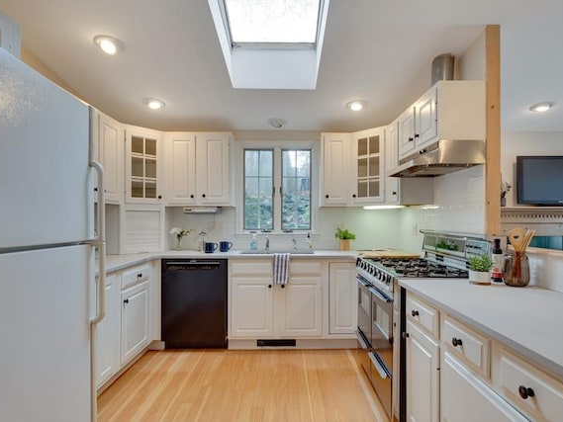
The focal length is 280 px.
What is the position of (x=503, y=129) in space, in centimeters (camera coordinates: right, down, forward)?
(265, -97, 321)

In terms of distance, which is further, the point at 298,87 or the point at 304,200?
the point at 304,200

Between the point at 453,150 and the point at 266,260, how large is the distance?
6.16 feet

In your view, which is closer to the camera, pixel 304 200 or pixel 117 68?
pixel 117 68

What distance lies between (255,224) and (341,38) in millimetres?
2209

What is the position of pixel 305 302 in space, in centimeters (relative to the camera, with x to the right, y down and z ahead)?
(24, 93, 280)

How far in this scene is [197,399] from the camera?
2039 millimetres

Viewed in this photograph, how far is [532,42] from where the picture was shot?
1.83m

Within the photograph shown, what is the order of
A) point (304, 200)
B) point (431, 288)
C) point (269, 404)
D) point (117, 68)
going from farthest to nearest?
point (304, 200), point (117, 68), point (269, 404), point (431, 288)

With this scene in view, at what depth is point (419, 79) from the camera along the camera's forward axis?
2.36 m

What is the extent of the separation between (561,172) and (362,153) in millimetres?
2271

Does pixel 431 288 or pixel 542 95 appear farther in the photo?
pixel 542 95

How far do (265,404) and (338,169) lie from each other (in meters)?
2.29

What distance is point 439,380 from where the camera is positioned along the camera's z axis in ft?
4.14

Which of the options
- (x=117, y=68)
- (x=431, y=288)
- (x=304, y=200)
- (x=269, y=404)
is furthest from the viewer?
(x=304, y=200)

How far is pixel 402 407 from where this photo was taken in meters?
1.62

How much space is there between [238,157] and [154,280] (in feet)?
5.48

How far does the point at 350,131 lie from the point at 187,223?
2.27 meters

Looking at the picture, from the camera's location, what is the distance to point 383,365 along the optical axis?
1.84 metres

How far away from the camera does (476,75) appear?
183cm

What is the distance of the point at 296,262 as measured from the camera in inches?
111

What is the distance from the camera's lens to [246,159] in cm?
354

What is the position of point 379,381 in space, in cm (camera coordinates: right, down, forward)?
(69, 119, 191)
